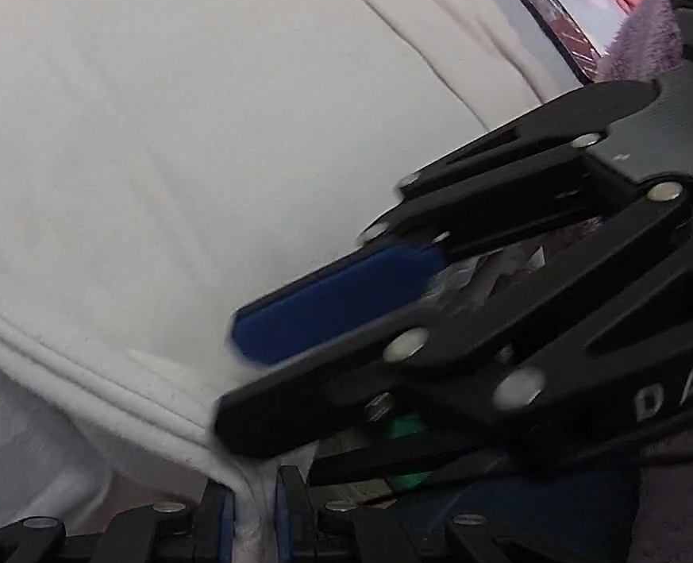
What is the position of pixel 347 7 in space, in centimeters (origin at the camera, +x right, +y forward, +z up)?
(0.5, 36.7, 18.2)

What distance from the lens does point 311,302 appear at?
0.16 meters

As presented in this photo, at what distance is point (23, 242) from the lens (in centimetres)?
19.4

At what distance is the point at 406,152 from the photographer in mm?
321

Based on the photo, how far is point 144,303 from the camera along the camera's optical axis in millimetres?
208

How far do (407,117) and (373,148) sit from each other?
4.4 cm

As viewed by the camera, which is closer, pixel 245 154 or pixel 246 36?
pixel 245 154

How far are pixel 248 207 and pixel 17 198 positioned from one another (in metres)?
0.10

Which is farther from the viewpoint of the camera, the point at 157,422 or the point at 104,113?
the point at 104,113

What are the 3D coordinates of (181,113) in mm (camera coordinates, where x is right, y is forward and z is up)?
(-74, 258, 78)

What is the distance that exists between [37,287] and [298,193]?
0.415ft

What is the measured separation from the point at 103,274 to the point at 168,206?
0.138 ft

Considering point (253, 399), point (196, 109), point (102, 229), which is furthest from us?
point (196, 109)

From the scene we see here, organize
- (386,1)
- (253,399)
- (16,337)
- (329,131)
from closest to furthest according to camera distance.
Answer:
1. (253,399)
2. (16,337)
3. (329,131)
4. (386,1)

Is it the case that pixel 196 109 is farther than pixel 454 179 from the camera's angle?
Yes

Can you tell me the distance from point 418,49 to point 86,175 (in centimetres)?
25.1

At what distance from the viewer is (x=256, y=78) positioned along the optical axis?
29.4cm

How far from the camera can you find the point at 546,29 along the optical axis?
519 mm

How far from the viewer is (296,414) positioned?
12.6 centimetres

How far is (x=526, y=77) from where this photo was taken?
17.82 inches

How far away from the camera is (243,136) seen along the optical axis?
270mm

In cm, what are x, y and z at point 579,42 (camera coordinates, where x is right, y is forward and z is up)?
(24.8, 55.0, 24.9)

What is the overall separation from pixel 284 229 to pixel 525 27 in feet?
1.24
